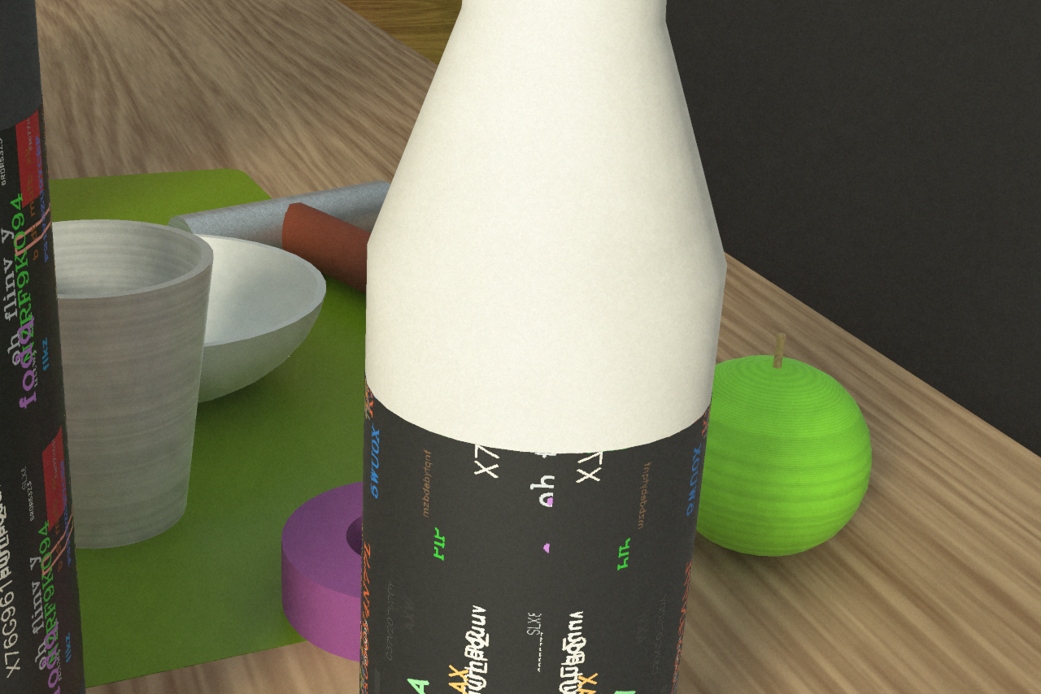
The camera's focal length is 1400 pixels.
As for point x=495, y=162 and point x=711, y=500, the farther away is point x=711, y=500.
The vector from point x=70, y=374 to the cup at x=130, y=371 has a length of 0.015 metres.
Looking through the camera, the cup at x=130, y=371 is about 0.375 metres away.
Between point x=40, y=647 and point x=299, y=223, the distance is 0.380 metres.
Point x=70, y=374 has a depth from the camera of 0.370 metres.
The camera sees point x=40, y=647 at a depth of 0.253 metres.
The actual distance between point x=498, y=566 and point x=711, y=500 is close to 0.180 metres.
